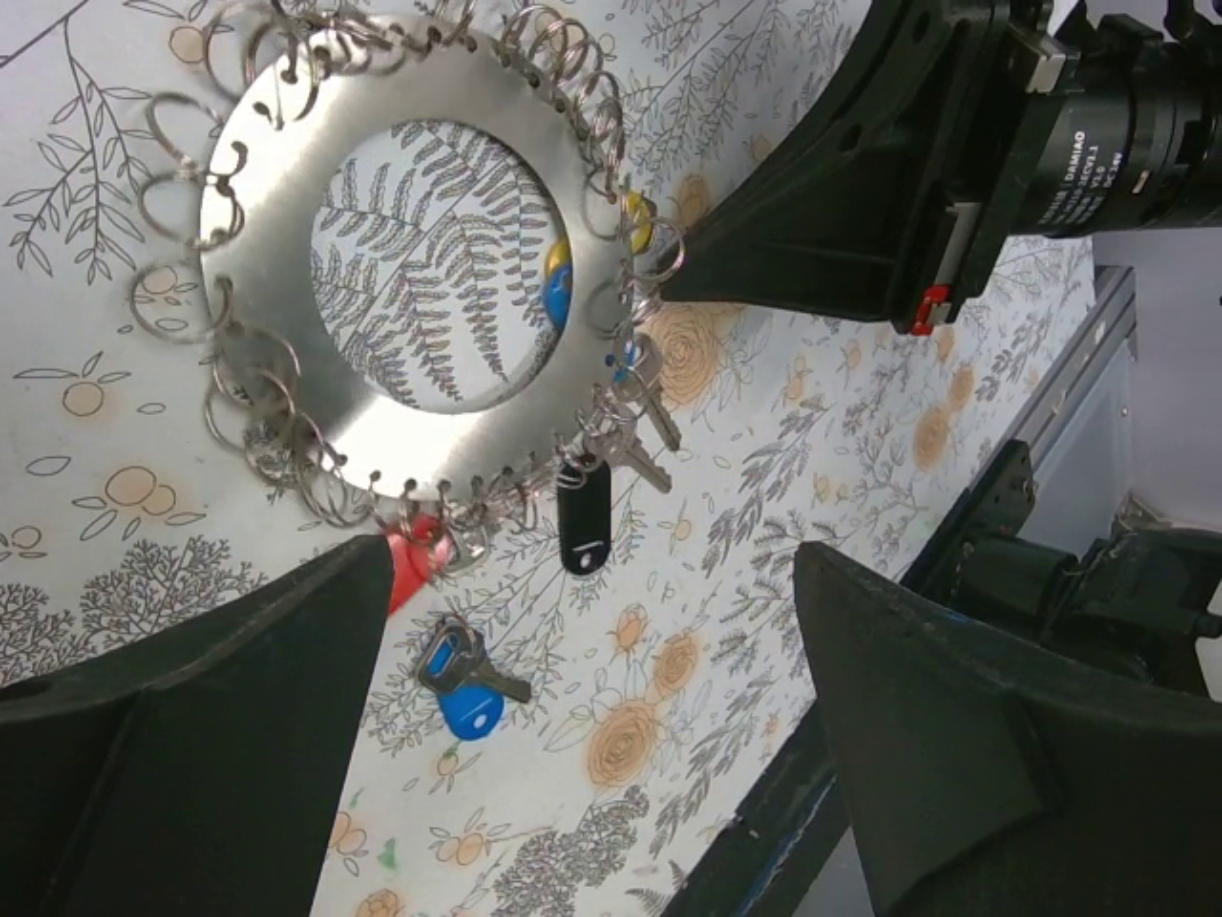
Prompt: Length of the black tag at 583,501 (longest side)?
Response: The overall length of the black tag at 583,501 works out to 41 mm.

